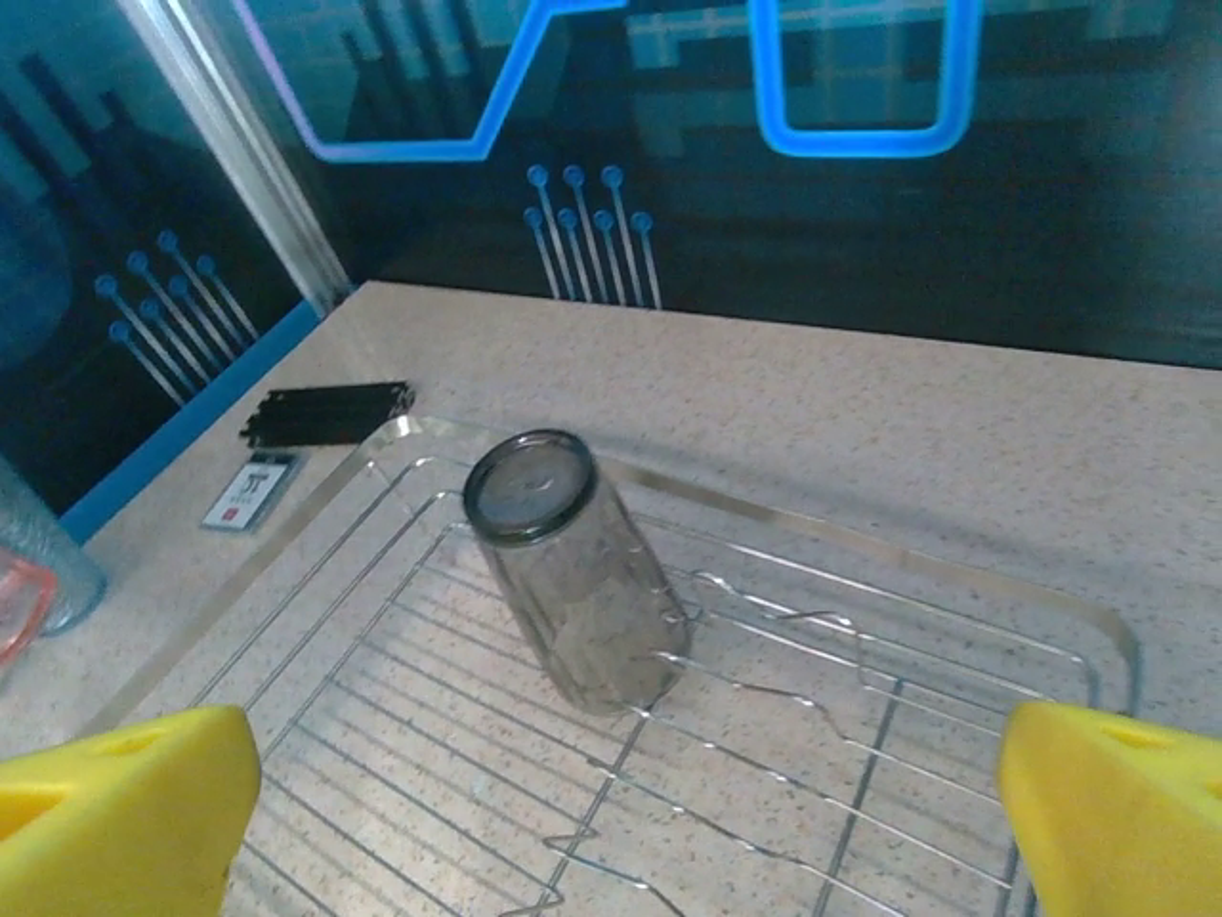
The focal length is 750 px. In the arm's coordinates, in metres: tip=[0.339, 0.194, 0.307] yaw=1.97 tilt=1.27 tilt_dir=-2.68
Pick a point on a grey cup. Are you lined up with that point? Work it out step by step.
Grey cup: at (573, 574)
Going straight down, the gripper lands: below the image
Offset right in the image ≈ -0.055 m
Offset up in the image ≈ 0.153 m
Image right, in the arm's axes = (cos(yaw), sin(yaw)) = (cos(1.97), sin(1.97)) = (-0.389, 0.921)
Image up, in the arm's axes = (-sin(yaw), cos(yaw)) = (-0.921, -0.389)
Move = offset right * image right + offset up * image up = -0.055 * (-0.389, 0.921) + 0.153 * (-0.921, -0.389) = (-0.120, -0.110) m
New position = tip + move = (0.339, 0.194) + (-0.120, -0.110) = (0.219, 0.084) m
Distance to move = sqrt((-0.120)^2 + (-0.110)^2) = 0.163 m
Lined up (within 0.02 m)? 0.163 >= 0.02, so no
